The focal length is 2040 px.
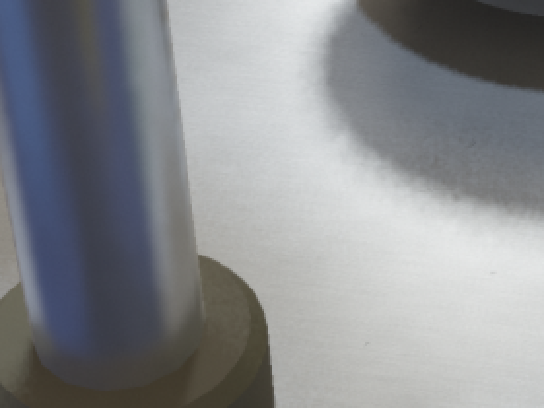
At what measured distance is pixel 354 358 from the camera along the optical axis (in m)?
0.532

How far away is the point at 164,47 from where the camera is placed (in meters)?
0.434

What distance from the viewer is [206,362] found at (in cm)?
48.4

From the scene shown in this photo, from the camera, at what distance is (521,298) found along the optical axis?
21.46 inches

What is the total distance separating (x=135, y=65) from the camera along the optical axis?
16.77 inches

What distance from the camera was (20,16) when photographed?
41.3 centimetres
